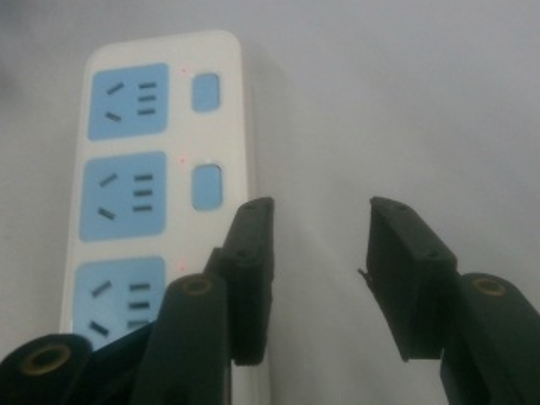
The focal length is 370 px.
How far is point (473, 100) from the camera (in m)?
0.175
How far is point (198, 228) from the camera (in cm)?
13.6
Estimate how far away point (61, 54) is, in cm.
20.1
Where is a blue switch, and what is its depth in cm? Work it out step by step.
Pixel: (206, 186)
Endpoints: (207, 166), (207, 210)
Size in pixels = 210 - 166 = 44 px
Real size ≈ 1.7 cm
Depth = focal length · real size / size in pixels = 370 · 1.7 / 44 = 14.3 cm
